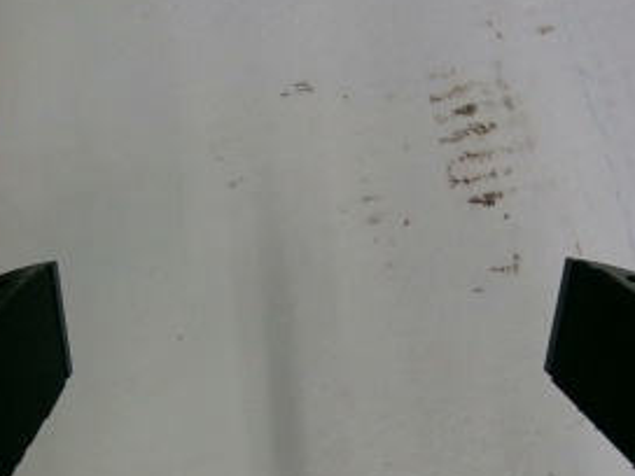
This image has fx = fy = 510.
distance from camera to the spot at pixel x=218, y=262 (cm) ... 23.5
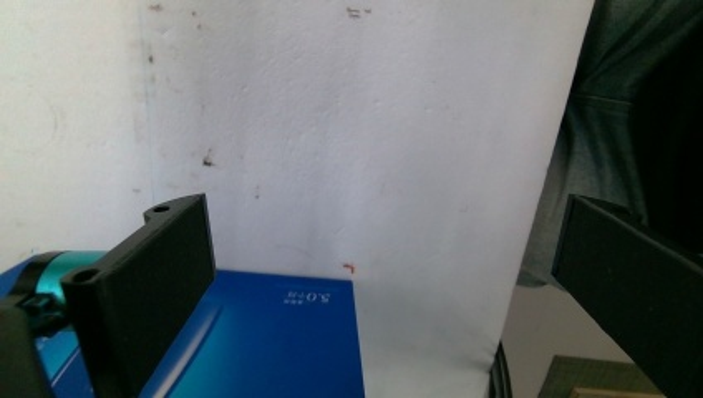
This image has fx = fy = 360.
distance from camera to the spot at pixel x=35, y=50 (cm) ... 22.9
